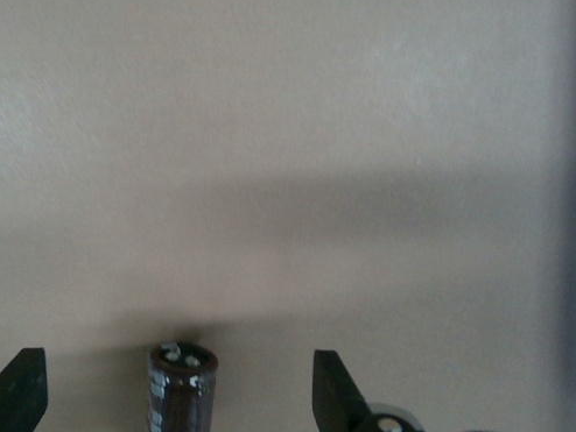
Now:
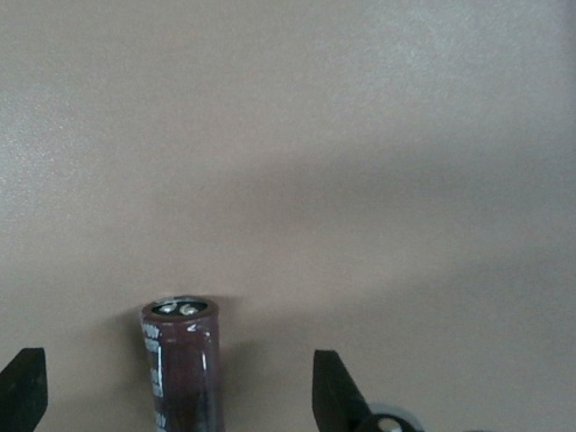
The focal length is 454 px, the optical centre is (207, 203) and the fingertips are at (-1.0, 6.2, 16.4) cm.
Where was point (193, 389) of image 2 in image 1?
out of view
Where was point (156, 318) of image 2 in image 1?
[164, 367]
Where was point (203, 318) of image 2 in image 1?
[204, 372]
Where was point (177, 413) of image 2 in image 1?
out of view
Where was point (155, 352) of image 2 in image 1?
[159, 397]
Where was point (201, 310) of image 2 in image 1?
[203, 363]
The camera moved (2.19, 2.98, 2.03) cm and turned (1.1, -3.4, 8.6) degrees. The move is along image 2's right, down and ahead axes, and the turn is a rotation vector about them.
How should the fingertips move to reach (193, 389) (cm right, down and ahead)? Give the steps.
Same point in image 1: out of view, so can't triangulate
Depth ≈ 16.1 cm
Right of the camera = (x − centre x) × depth ÷ focal length = (193 − 207) × 16.1 ÷ 454 = -0.5 cm
Down from the camera = (y − centre y) × depth ÷ focal length = (389 − 203) × 16.1 ÷ 454 = 6.6 cm
Offset = (right, down, depth) − fingertips = (-0.5, 6.6, 16.1) − (-1.0, 6.2, 16.4) = (0.5, 0.4, -0.3) cm
Between the fingers? yes
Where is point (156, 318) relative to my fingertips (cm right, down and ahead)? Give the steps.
Same point in image 1: (164, 367)
Lens distortion: small
Corrected for the turn = (164, 367) rotated by (-1.1, 3.4, -8.6) degrees = (216, 379)
Disparity in y = 379 − 318 = 61 px
Pixels from centre = 379 − 203 = 176 px
Depth = (focal length × move down − pixels from centre × move ahead) ÷ disparity = (454 × 2.98 − 176 × 2.03) ÷ 61 = (1352.92 − 357.28) ÷ 61 = 995.64 ÷ 61 = 16.3 cm
Right of the camera = (x − centre x) × depth ÷ focal length = (156 − 207) × 16.3 ÷ 454 = -1.8 cm
Down from the camera = (y − centre y) × depth ÷ focal length = (318 − 203) × 16.3 ÷ 454 = 4.1 cm
Offset = (right, down, depth) − fingertips = (-1.8, 4.1, 16.3) − (-1.0, 6.2, 16.4) = (-0.8, -2.1, -0.1) cm
Between the fingers? no
